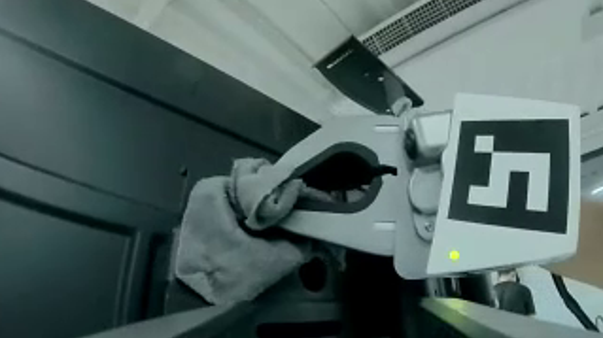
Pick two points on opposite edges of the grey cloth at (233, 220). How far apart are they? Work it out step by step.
True span ≈ 8.3 cm
Edges: (205, 179), (275, 280)
Span in pixels = √((275 - 205)² + (280 - 179)²) = 123 px
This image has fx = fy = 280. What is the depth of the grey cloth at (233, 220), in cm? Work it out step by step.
Distance = focal length × true span / span in pixels = 280 × 8.3 / 123 = 18.9 cm
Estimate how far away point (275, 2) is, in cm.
145.0
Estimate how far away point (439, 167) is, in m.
0.15
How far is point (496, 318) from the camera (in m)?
0.07
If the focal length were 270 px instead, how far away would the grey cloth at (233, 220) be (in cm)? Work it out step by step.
Distance = focal length × true span / span in pixels = 270 × 8.3 / 123 = 18.2 cm
